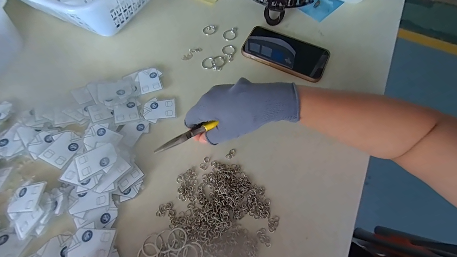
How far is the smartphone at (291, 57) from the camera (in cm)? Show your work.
Edges: (247, 38), (325, 68)
Physical span parallel to the image plane: about 15.1 cm
Apparent span = sqrt((325 - 247)^2 + (68 - 38)^2) = 84 px
Focal length: about 190 px
Depth = focal length * physical span / apparent span = 190 * 15.1 / 84 = 34.2 cm
